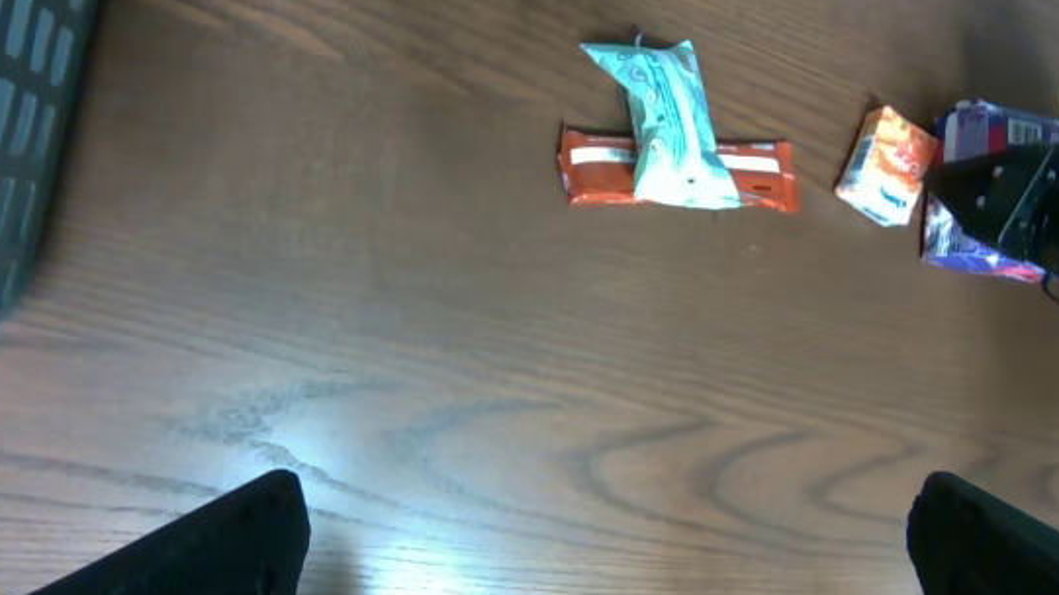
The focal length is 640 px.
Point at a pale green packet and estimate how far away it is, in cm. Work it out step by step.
Position in the image: (684, 177)
Endpoints: (637, 47), (687, 206)
Span in pixels = sqrt((687 - 637)**2 + (206 - 47)**2) = 167 px
Real span ~ 10.2 cm
Distance from the camera = focal length * real span / span in pixels = 640 * 10.2 / 167 = 39.1 cm
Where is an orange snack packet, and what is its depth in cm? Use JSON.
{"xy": [596, 155], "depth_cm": 40.2}
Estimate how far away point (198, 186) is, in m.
0.349
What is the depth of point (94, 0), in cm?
32.8
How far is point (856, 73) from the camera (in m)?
0.487
